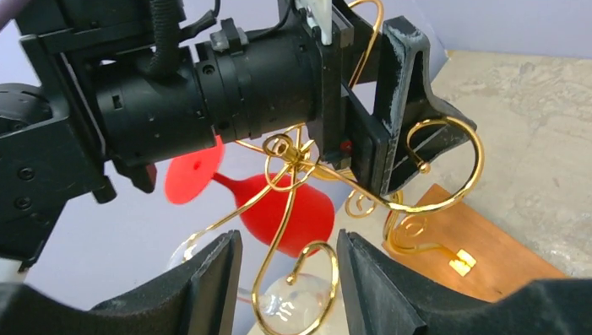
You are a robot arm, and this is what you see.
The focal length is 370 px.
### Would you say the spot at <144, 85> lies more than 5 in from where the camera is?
Yes.

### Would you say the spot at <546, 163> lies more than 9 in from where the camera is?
Yes.

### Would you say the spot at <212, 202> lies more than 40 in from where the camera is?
No.

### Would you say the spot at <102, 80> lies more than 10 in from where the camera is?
No.

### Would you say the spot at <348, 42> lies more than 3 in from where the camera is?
Yes.

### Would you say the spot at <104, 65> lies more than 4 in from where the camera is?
Yes.

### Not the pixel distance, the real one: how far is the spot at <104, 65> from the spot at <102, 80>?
0.4 in.

